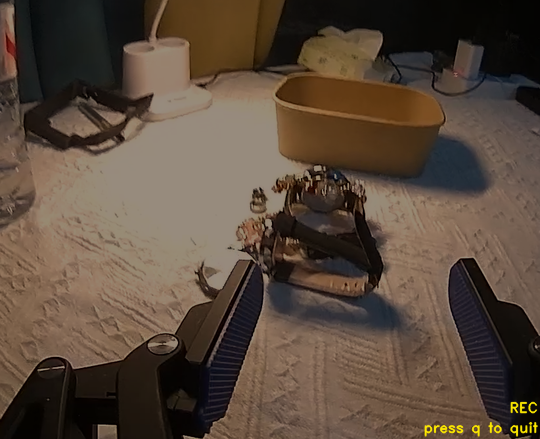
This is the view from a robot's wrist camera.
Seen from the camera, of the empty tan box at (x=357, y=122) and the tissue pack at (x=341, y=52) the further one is the tissue pack.
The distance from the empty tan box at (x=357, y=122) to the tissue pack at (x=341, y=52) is 9.8 inches.
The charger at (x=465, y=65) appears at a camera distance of 22.0 inches.
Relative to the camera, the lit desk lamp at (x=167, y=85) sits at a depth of 18.4 inches.
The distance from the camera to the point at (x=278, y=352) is 8.1 inches.
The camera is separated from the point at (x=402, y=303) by 9.3 inches.
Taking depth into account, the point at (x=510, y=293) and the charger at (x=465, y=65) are 18.3 inches apart.
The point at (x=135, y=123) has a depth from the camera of 17.0 inches.
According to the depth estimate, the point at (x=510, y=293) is 9.3 inches from the camera.
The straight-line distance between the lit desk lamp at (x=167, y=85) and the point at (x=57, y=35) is 6.7 inches.
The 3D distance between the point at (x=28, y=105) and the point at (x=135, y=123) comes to 6.9 inches.
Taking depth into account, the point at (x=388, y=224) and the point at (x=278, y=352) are 5.8 inches apart.
